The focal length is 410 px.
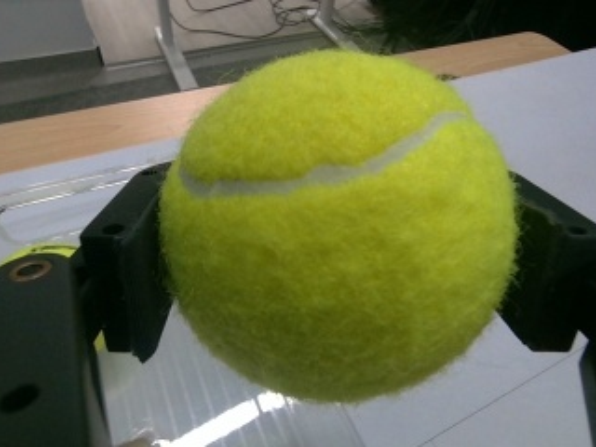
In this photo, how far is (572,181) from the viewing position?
385 millimetres

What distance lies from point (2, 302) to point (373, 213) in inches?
2.41

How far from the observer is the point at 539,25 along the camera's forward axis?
130.1 cm

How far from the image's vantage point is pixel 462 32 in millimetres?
1474

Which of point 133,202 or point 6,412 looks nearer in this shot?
point 6,412

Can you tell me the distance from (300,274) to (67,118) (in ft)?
1.399

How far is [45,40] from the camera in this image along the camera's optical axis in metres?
1.492

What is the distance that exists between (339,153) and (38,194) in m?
0.215

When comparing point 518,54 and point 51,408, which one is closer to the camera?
point 51,408

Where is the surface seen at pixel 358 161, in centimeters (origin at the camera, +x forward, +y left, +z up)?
(6.3, -0.9, 1.0)

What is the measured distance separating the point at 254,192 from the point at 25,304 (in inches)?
1.62

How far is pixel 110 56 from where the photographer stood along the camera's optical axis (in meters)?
1.658

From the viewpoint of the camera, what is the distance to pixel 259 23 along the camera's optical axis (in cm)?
199.3

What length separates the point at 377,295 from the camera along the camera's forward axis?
0.207 ft

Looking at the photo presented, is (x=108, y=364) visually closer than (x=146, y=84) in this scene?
Yes

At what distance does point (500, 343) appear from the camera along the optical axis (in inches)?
10.51

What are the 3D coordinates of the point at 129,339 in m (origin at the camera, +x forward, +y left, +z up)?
(0.082, 0.034, -0.024)

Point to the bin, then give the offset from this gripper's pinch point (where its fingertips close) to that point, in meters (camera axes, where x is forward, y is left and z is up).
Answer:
(21, 200), offset (0.109, 0.154, 0.008)
